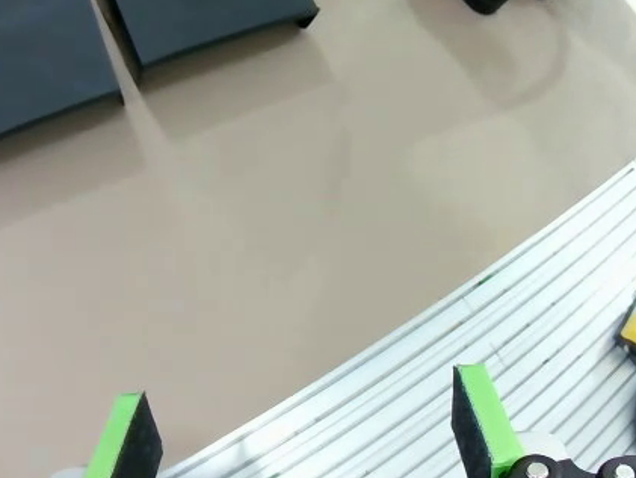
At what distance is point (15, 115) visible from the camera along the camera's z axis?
47.1cm

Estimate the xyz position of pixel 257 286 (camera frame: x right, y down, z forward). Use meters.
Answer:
(-0.060, 0.047, 0.540)

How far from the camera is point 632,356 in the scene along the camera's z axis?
0.772 meters

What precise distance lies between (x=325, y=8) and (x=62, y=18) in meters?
0.337

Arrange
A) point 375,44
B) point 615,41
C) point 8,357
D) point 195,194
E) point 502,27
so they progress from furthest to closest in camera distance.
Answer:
point 615,41 > point 502,27 > point 375,44 > point 195,194 > point 8,357

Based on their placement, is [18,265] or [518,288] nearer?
[18,265]

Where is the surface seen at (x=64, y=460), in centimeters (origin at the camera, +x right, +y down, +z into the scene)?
(-23.4, 20.7, 44.4)

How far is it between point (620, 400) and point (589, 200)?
334 millimetres

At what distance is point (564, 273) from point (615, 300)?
4.44 inches

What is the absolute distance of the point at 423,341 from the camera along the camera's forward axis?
2.336ft

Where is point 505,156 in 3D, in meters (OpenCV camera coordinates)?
(0.238, -0.104, 0.664)

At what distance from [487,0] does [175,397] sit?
0.642 meters

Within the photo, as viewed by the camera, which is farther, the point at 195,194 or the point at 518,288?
the point at 518,288

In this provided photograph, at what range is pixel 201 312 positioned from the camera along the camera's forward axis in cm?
52.0

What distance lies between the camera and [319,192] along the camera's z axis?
58.9 cm

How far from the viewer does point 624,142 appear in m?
0.731

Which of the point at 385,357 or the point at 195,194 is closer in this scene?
the point at 195,194

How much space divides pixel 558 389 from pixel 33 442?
2.238 ft

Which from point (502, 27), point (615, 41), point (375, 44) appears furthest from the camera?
point (615, 41)

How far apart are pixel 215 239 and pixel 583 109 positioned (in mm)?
562

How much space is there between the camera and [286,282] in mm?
548

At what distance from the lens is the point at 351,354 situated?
1.772 ft

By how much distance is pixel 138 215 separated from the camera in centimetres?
53.5
